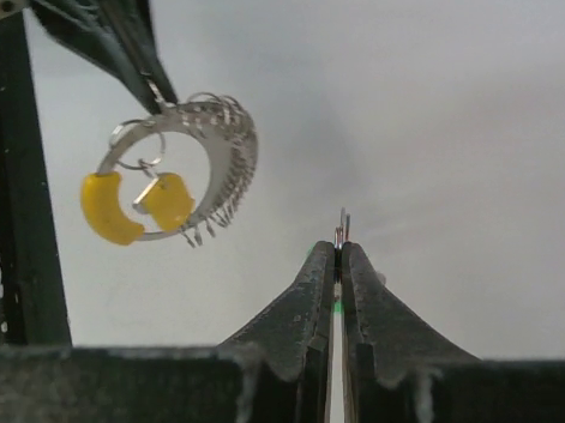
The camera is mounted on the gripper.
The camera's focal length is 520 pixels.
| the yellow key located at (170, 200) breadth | 2.6cm |
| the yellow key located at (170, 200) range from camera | 24.9cm |
